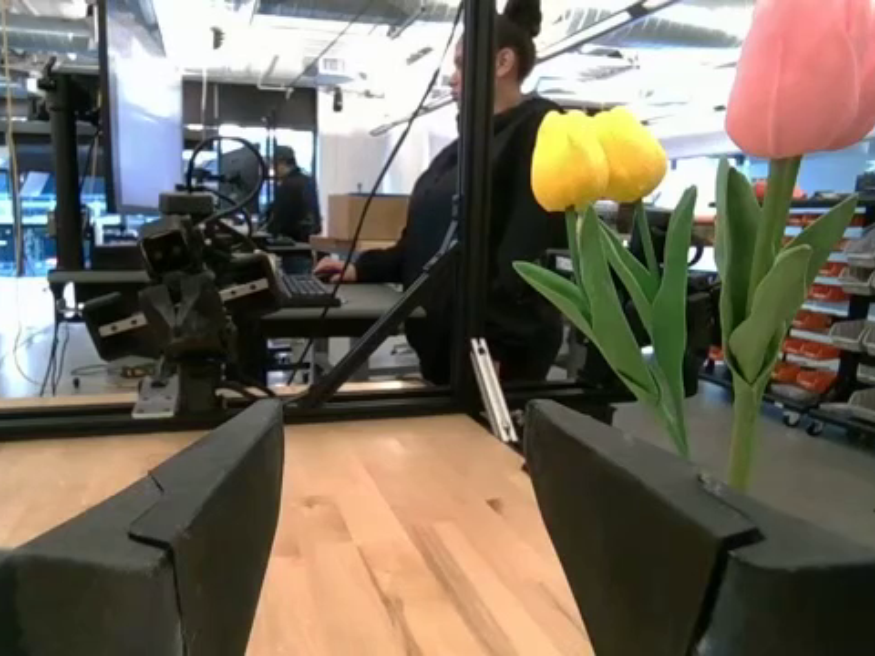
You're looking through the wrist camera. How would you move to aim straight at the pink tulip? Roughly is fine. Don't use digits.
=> Right twelve centimetres; up seven centimetres
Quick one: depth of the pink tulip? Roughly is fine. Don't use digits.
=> Fifteen centimetres
